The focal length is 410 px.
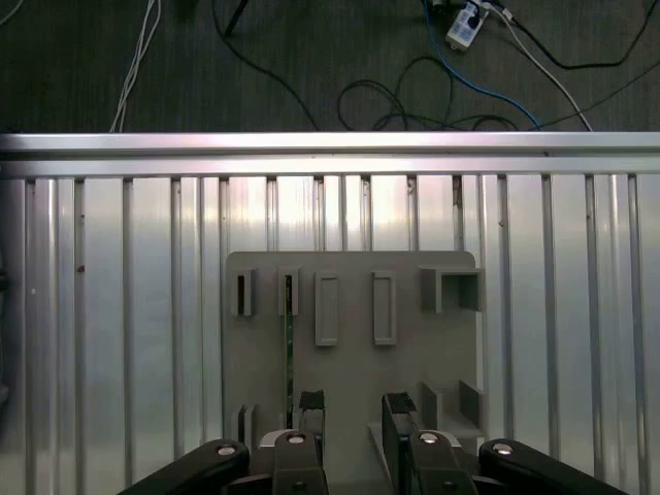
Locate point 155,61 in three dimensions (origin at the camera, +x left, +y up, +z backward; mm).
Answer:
(501, 557, -1173)

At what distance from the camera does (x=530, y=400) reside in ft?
1.14

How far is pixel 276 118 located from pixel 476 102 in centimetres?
59.8

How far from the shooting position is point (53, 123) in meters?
1.16

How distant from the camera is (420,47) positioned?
3.972 ft

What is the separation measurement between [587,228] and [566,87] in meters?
1.13

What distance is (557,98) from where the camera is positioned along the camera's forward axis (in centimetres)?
123.7

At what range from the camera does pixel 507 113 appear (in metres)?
1.22

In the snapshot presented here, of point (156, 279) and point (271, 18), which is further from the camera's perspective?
point (271, 18)

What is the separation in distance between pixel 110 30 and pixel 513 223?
51.21 inches

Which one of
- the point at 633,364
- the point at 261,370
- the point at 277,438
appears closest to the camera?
the point at 277,438

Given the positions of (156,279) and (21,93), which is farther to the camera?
(21,93)

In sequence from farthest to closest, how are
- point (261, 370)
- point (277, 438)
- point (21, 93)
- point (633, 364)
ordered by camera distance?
point (21, 93)
point (633, 364)
point (261, 370)
point (277, 438)

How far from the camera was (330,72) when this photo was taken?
1193 mm

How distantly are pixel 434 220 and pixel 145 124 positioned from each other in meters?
1.07

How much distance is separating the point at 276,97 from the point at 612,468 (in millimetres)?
1121

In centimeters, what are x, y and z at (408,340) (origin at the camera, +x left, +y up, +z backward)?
(-6.6, -7.2, -33.7)

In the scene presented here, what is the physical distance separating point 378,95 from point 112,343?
1.07 metres

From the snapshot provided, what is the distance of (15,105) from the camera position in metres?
1.16

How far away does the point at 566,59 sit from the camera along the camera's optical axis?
49.14 inches

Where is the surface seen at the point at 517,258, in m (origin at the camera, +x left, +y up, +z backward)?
(-0.163, -0.004, -0.351)

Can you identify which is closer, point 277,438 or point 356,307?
point 277,438

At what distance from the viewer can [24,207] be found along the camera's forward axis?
33.4 centimetres
